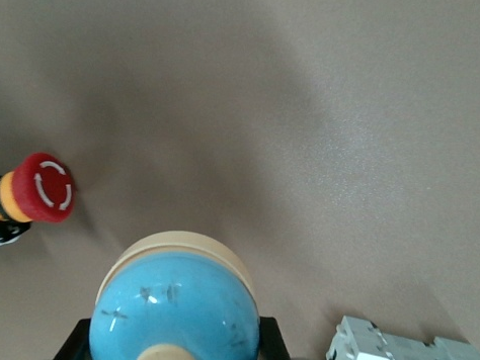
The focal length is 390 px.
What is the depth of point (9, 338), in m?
0.250
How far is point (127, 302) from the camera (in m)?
0.119
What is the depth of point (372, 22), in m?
0.183
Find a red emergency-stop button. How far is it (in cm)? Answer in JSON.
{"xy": [42, 180], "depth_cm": 19.7}
